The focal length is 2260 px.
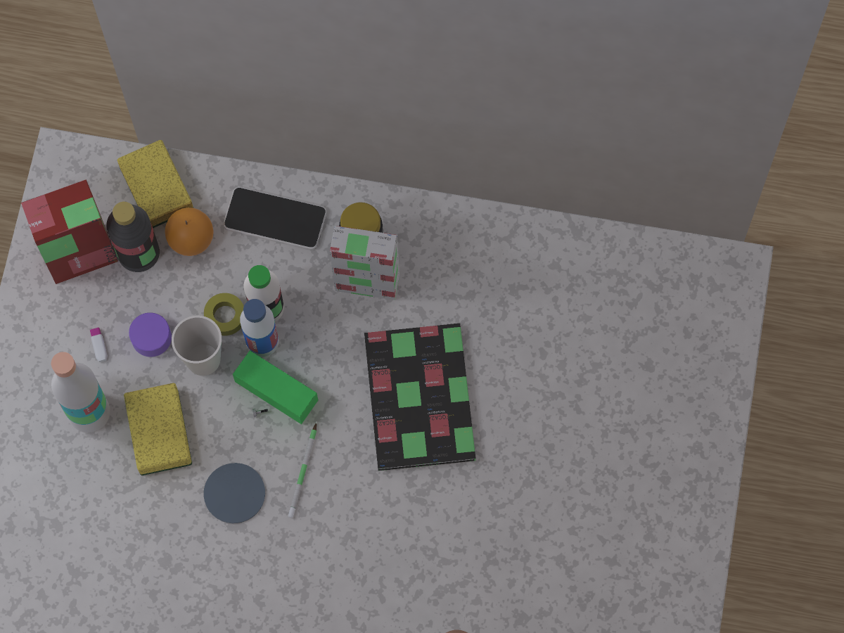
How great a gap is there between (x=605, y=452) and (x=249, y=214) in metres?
0.617

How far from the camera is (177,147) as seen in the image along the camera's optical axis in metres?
4.082

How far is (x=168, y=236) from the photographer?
3211mm

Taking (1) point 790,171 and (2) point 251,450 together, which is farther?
(1) point 790,171

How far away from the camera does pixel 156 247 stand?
3222mm

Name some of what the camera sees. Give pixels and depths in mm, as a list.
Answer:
- coaster [234,493]: 3135 mm
- cylinder [150,334]: 3184 mm

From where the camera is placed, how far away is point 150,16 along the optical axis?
357.1 centimetres

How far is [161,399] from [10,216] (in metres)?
1.053

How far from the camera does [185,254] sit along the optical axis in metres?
3.223

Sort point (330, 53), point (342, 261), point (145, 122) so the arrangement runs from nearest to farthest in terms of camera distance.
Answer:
1. point (342, 261)
2. point (330, 53)
3. point (145, 122)

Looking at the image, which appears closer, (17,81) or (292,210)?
(292,210)

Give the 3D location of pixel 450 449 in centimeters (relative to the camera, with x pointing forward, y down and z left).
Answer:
(314.4, 18.5, -4.0)

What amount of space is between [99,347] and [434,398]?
1.574ft

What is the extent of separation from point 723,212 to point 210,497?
1.207 m

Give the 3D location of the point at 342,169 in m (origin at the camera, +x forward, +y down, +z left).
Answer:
(4.042, -0.262, 0.142)

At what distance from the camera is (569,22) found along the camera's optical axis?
10.916 feet

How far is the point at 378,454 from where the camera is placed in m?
3.142

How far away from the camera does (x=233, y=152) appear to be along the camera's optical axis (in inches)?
159.67
